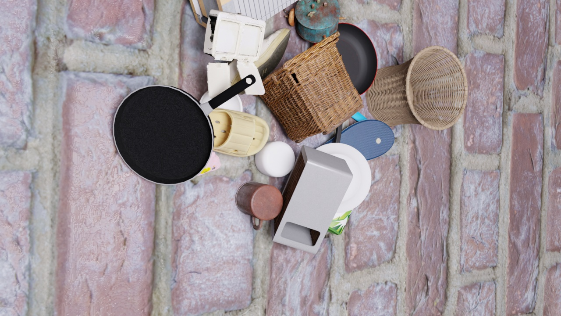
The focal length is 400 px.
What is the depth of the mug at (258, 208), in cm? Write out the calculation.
Edges: (245, 182), (273, 218)
Physical size across the line of sight ≈ 11.5 cm
Apparent size = √((273 - 245)² + (218 - 182)²) = 46 px
Depth = focal length × physical size / apparent size = 400 × 11.5 / 46 = 100.0 cm
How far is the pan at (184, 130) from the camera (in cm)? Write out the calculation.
Edges: (119, 154), (254, 77)
Physical size across the line of sight ≈ 33.8 cm
Apparent size = √((254 - 119)² + (154 - 77)²) = 155 px
Depth = focal length × physical size / apparent size = 400 × 33.8 / 155 = 87.2 cm
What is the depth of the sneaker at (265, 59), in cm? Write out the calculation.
Edges: (280, 29), (235, 83)
Physical size across the line of sight ≈ 17.9 cm
Apparent size = √((280 - 235)² + (83 - 29)²) = 70 px
Depth = focal length × physical size / apparent size = 400 × 17.9 / 70 = 102.3 cm
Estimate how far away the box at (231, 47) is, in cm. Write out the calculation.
Edges: (211, 9), (211, 98)
Physical size across the line of sight ≈ 19.5 cm
Apparent size = 98 - 9 = 89 px
Depth = focal length × physical size / apparent size = 400 × 19.5 / 89 = 87.6 cm
